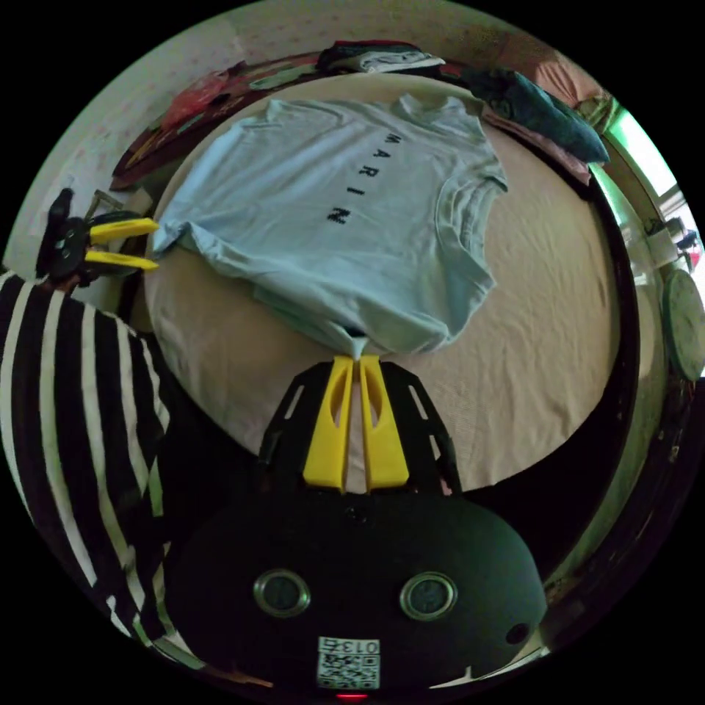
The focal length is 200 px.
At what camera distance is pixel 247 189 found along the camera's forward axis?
7.66 inches

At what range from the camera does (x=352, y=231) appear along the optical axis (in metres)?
0.19

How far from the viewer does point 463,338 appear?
181mm

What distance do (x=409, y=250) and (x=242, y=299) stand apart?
0.18 meters

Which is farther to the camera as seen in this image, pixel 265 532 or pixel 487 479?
pixel 487 479

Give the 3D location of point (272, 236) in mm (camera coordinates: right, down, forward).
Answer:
(-91, -136, 194)

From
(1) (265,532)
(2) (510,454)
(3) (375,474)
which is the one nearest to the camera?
(1) (265,532)

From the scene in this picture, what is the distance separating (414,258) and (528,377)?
17.7 cm

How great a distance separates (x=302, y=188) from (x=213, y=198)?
0.14 meters

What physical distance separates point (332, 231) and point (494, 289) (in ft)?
0.60

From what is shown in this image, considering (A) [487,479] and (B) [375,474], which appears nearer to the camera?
(B) [375,474]

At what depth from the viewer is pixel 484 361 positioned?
0.18m

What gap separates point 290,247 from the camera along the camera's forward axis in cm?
19.2

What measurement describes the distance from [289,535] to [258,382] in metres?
0.18

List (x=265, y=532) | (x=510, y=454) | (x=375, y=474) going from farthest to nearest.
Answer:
(x=510, y=454) → (x=375, y=474) → (x=265, y=532)

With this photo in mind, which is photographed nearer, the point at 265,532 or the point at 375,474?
the point at 265,532

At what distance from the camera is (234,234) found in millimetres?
198

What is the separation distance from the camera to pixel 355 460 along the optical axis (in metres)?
0.19

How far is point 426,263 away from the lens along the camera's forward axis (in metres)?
0.18

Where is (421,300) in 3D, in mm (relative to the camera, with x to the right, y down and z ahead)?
(63, -55, 183)

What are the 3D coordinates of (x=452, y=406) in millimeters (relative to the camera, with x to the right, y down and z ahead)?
(93, 45, 180)

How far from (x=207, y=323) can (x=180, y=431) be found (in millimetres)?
143

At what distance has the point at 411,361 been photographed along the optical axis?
0.18 m
